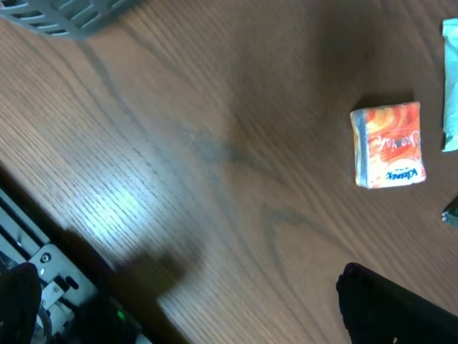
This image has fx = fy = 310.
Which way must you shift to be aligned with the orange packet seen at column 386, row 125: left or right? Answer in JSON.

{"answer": "right"}

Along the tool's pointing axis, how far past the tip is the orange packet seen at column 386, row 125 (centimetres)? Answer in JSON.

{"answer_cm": 19.2}

